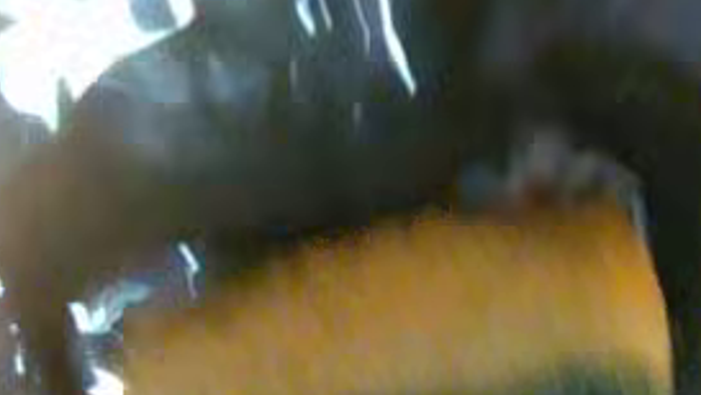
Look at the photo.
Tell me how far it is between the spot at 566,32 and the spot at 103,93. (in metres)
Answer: 0.045 metres
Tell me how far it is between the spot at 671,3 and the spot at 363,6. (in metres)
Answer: 0.030 metres
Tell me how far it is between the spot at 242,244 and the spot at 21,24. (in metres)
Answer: 0.030 metres
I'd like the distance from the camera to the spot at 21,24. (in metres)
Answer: 0.085 metres
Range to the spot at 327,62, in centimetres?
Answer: 8.1 centimetres
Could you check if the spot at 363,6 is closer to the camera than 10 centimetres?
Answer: Yes
